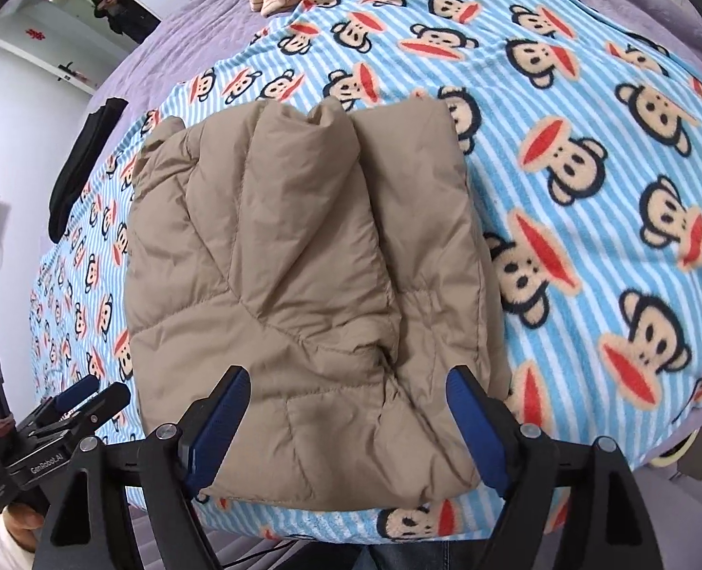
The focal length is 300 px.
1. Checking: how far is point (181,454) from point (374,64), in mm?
368 mm
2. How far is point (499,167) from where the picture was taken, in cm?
19.6 cm
